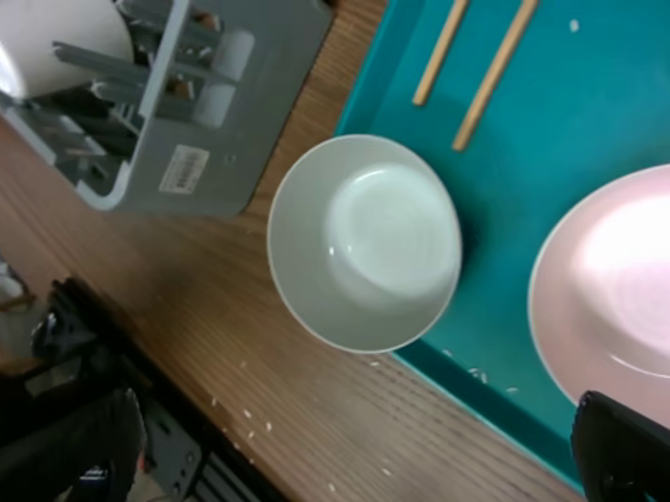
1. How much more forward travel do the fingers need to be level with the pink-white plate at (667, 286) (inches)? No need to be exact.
5
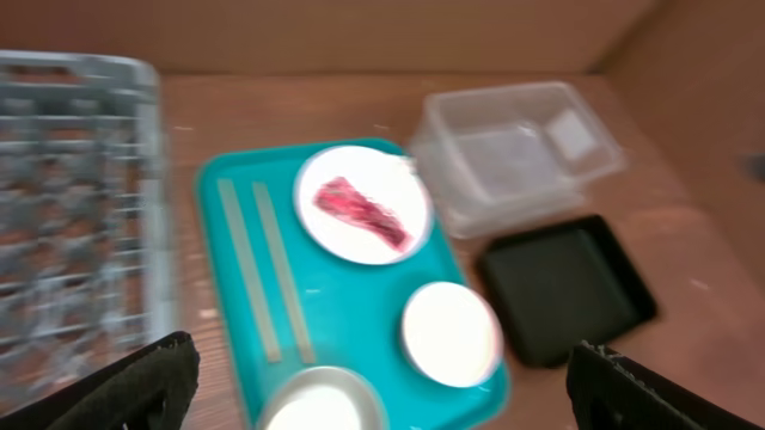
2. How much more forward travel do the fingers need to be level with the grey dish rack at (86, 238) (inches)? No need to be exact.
11
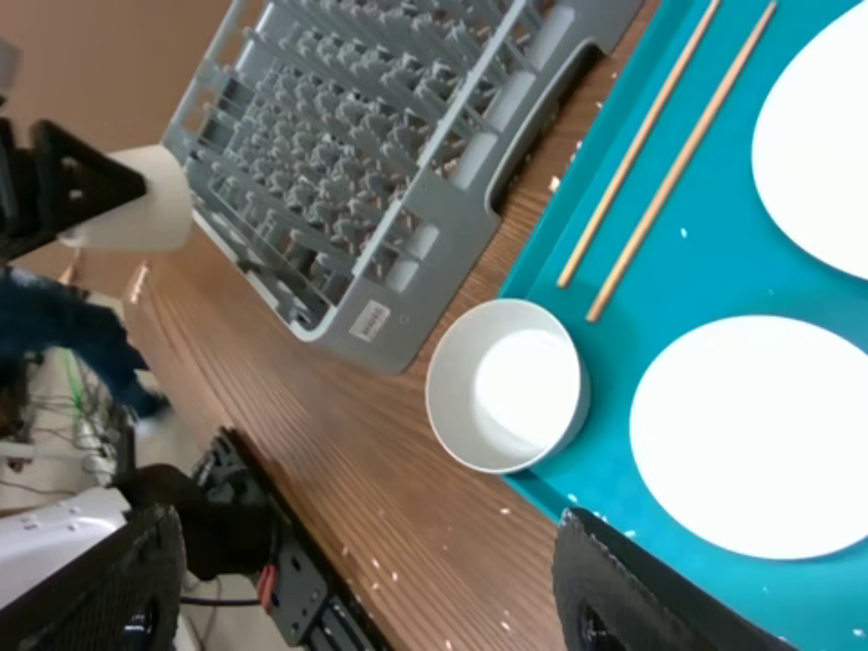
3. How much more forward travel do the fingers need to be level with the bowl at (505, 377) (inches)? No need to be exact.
13
